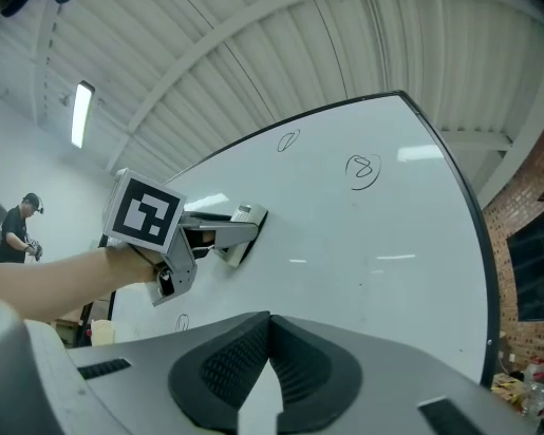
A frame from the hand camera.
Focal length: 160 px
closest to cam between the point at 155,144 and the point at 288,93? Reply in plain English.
Of the point at 155,144 and the point at 288,93, the shallower in depth is the point at 288,93.
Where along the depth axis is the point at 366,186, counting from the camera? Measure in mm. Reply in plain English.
The z-distance from the camera to the point at 366,186 is 212 millimeters.
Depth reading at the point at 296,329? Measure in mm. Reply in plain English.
The camera sees the point at 296,329 at a depth of 77 millimeters.
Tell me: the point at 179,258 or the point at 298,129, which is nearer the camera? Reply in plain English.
Of the point at 179,258 and the point at 298,129, the lower depth value goes to the point at 179,258.
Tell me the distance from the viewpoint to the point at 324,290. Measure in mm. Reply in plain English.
The point at 324,290 lies at roughly 178 millimeters from the camera.
